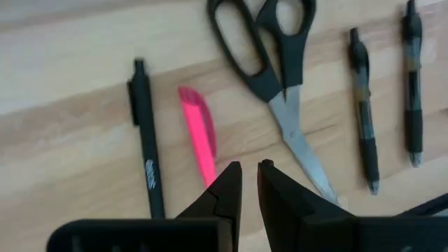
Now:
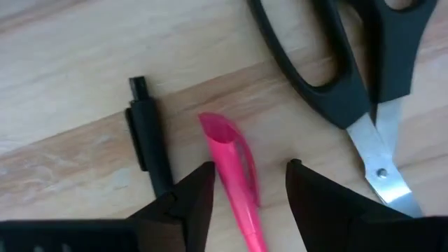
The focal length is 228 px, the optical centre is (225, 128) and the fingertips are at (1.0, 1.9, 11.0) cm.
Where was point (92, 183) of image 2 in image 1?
[92, 137]
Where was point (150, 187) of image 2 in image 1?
[137, 141]
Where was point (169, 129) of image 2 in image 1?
[155, 98]
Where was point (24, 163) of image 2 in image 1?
[38, 118]
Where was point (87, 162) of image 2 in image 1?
[90, 120]
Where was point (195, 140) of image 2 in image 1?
[173, 106]
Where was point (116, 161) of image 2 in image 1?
[114, 120]
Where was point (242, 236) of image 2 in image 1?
[201, 178]
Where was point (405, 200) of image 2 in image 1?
[315, 163]
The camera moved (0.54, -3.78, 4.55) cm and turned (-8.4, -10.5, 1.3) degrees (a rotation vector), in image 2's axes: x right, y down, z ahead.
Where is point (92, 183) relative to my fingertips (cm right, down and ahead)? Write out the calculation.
Same point in image 1: (92, 137)
Lens distortion: small
With the camera's turn undone = (92, 137) rotated by (8.4, 10.5, -1.3) degrees = (143, 106)
Shift in y = 106 - 183 = -77 px
Pixels from centre = 106 - 128 = -22 px
Depth = (focal length · move down - pixels from centre · move ahead) / shift = (228 · (-3.78) - (-22) · 4.55) / (-77) = (-861.84 - (-100.1)) / (-77) = -761.74 / (-77) = 9.9 cm
Right of the camera = (x - centre x) · depth / focal length = (92 - 225) · 9.9 / 228 = -5.8 cm
Down from the camera = (y - centre y) · depth / focal length = (183 - 128) · 9.9 / 228 = 2.4 cm
From the fingertips = (right, down, depth) - fingertips = (-5.8, 2.4, 9.9) - (1.0, 1.9, 11.0) = (-6.8, 0.5, -1.1) cm
Between the fingers? no
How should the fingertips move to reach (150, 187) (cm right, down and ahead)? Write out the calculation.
Same point in image 1: (137, 141)
Lens distortion: small
With the camera's turn undone = (137, 141) rotated by (8.4, 10.5, -1.3) degrees = (182, 109)
Shift in y = 109 - 187 = -78 px
Pixels from centre = 109 - 128 = -19 px
Depth = (focal length · move down - pixels from centre · move ahead) / shift = (228 · (-3.78) - (-19) · 4.55) / (-78) = (-861.84 - (-86.45)) / (-78) = -775.39 / (-78) = 9.9 cm
Right of the camera = (x - centre x) · depth / focal length = (150 - 225) · 9.9 / 228 = -3.3 cm
Down from the camera = (y - centre y) · depth / focal length = (187 - 128) · 9.9 / 228 = 2.6 cm
From the fingertips = (right, down, depth) - fingertips = (-3.3, 2.6, 9.9) - (1.0, 1.9, 11.0) = (-4.3, 0.7, -1.1) cm
Between the fingers? maybe
